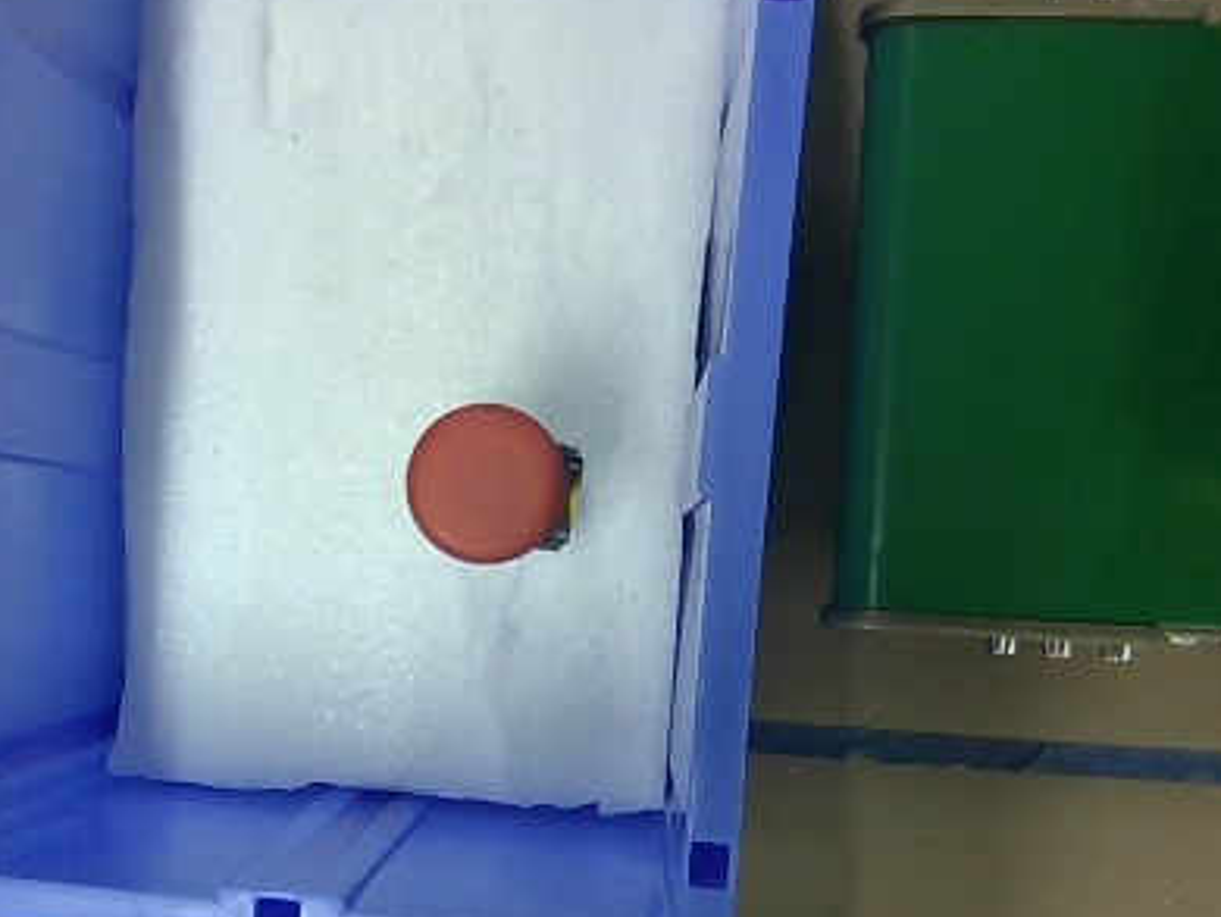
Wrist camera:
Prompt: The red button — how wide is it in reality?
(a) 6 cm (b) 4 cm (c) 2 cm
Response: (b) 4 cm

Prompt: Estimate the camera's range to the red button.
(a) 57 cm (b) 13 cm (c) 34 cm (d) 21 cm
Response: (c) 34 cm

